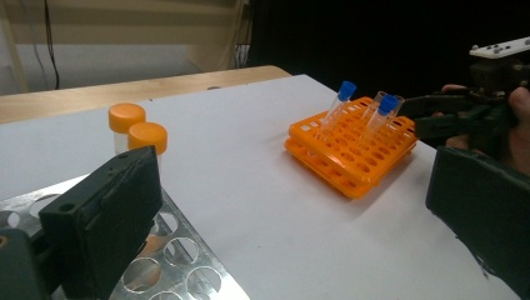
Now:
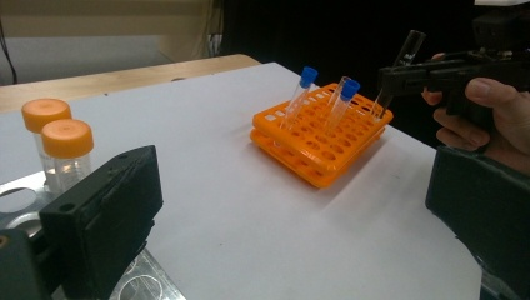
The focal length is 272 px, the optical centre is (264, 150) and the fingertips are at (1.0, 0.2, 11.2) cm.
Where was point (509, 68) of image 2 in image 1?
out of view
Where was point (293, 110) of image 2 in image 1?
[327, 122]
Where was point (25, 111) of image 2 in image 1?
[111, 113]
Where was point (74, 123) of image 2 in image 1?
[153, 126]
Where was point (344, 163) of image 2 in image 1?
[377, 175]
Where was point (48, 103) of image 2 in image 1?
[127, 106]
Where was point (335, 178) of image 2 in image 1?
[368, 189]
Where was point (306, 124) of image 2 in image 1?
[340, 136]
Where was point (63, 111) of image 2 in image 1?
[141, 115]
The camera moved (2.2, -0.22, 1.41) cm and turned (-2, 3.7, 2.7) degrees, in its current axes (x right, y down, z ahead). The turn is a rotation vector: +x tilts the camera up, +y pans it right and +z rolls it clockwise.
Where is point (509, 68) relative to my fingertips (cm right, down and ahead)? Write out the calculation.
Same point in image 1: out of view, so can't triangulate
Estimated depth: about 24.3 cm
Right of the camera: about 22.1 cm
Down from the camera: about -7.4 cm
From the fingertips = (right, down, depth) - fingertips = (22.1, -7.4, 24.3) - (1.0, 0.2, 11.2) = (21.1, -7.6, 13.1) cm
If I closed now, would that point be between the fingertips? no
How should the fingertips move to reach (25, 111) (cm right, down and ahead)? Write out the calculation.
Same point in image 1: (111, 113)
Lens distortion: small
Corrected for the turn = (111, 113) rotated by (2, -3.7, -2.7) degrees = (84, 110)
Shift in x = 84 - 25 = 59 px
Pixels from centre = 84 - 264 = -180 px
Depth = (focal length * move right - pixels from centre * move ahead) / shift = (272 * 2.2 - (-180) * 1.41) / 59 = (598.4 - (-253.8)) / 59 = 852.2 / 59 = 14.4 cm
Right of the camera: about -12.8 cm
Down from the camera: about -2.0 cm
From the fingertips = (right, down, depth) - fingertips = (-12.8, -2.0, 14.4) - (1.0, 0.2, 11.2) = (-13.8, -2.2, 3.2) cm
If I closed now, would that point be between the fingertips? no
